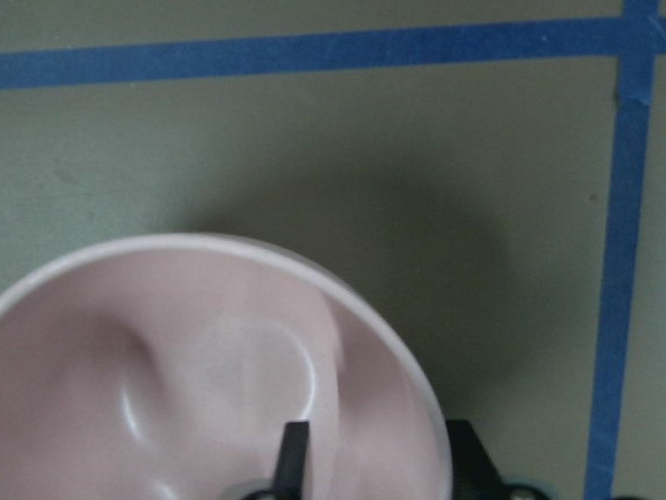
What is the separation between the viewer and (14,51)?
0.15 m

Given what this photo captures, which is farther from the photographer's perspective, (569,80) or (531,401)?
(531,401)

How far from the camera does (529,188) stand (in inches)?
6.26

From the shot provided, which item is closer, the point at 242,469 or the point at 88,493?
the point at 88,493

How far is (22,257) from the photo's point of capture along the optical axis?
6.65 inches

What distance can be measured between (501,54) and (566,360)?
9.8 centimetres

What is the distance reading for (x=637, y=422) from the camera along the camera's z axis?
0.18 meters

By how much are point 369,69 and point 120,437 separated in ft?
0.43

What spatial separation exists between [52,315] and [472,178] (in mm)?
119

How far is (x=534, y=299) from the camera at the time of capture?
16.7 centimetres

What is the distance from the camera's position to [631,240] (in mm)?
162

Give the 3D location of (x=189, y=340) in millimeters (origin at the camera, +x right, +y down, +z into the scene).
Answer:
(-44, 28, 165)

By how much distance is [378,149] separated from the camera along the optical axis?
0.16 metres

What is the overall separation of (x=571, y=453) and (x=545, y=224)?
0.267ft

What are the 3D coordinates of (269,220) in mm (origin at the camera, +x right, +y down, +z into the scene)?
(-19, -9, 163)

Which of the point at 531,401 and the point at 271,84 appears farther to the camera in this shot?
the point at 531,401

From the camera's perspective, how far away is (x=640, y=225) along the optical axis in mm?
161

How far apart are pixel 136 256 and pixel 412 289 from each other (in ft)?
0.27

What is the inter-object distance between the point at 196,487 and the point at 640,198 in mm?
164

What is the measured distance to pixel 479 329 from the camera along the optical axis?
17.0 cm

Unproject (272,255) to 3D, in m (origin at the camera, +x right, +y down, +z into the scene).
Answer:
(-0.013, 0.001, 0.110)
